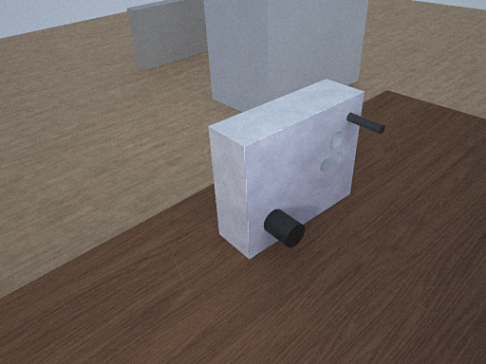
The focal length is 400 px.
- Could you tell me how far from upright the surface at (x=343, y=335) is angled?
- 90 degrees.
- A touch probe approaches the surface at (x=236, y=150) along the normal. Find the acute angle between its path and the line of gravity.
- 90 degrees.
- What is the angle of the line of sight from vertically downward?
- 55 degrees.
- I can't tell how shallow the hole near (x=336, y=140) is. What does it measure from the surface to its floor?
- 0.014m.
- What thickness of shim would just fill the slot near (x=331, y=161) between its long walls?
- 0.020m.
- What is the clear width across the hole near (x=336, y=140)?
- 0.028m.
